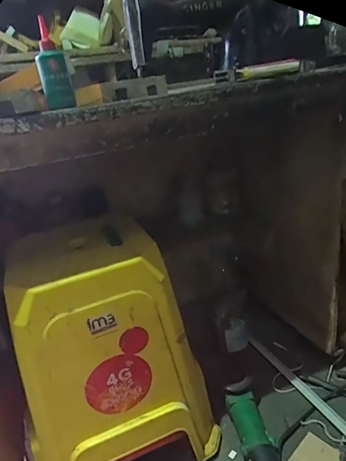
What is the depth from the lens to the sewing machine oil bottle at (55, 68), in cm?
48.9
